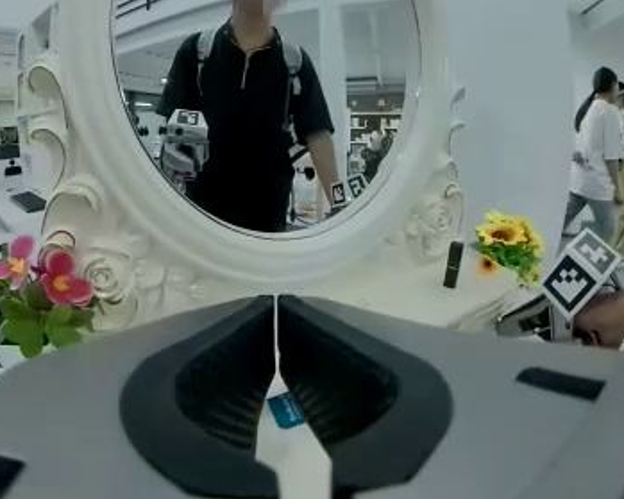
Camera-wise, point (118, 145) or point (526, 147), which is closer?
point (118, 145)
Of the two, point (376, 270) and point (219, 297), which is closest to the camera?
point (219, 297)
Give the 3D distance separating point (526, 147) and point (376, 270). Answer in cm. Round it. Just the number.
55
